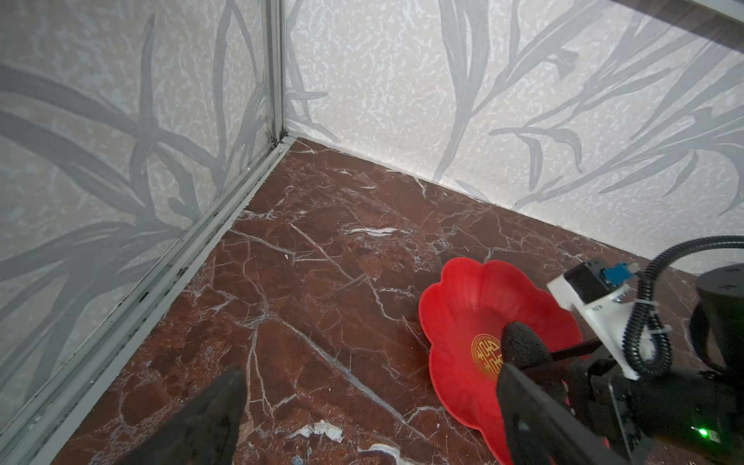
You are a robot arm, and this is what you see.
Prompt: Would a 29 cm advance of the TCP along its approach vector fall short of the avocado at pixel (523, 342)?
Response: No

Prompt: Exercise: find the lateral displacement from the fingertips to the avocado at pixel (523, 342). Answer in cm. Positive means right.
Response: +19

